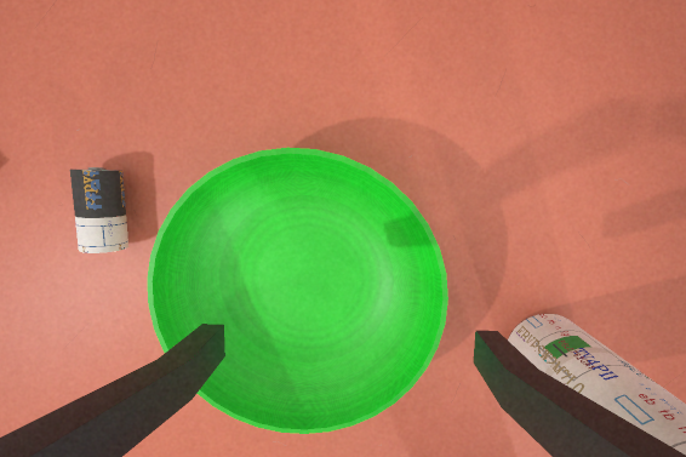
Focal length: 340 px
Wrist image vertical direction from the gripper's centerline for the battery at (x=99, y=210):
Up
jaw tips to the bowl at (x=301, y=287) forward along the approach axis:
0.09m
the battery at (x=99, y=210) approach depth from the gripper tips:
0.07m
